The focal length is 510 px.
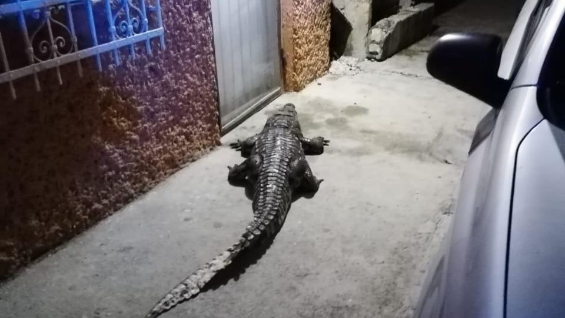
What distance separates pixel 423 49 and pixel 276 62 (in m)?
2.81

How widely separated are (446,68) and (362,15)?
4.91 metres

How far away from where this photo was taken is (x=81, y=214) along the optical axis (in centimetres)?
312

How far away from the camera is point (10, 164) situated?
2609mm

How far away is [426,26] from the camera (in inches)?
312

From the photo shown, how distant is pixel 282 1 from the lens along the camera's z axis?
5.14 m

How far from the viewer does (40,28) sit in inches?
101

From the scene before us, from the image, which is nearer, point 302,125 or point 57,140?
point 57,140

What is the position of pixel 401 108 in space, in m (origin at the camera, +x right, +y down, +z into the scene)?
(1.19, -0.51, 5.07)

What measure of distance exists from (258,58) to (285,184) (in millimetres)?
2018

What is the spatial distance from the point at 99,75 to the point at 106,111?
228 millimetres

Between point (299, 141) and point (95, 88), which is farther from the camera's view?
point (299, 141)

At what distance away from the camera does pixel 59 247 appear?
303 cm

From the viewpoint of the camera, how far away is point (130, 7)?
3.11 meters

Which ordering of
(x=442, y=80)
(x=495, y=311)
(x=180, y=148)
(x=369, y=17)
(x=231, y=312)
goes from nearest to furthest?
(x=495, y=311)
(x=442, y=80)
(x=231, y=312)
(x=180, y=148)
(x=369, y=17)

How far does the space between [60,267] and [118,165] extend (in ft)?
2.43

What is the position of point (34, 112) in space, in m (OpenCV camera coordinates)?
(-1.29, -0.24, 2.66)

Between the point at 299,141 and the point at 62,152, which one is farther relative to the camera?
the point at 299,141

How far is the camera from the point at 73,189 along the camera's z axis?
3.02 metres

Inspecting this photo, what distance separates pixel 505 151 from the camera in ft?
4.24

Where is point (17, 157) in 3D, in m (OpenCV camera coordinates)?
(-1.37, -0.01, 2.64)

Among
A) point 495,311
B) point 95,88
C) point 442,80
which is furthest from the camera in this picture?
point 95,88

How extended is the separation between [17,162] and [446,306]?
7.70 feet
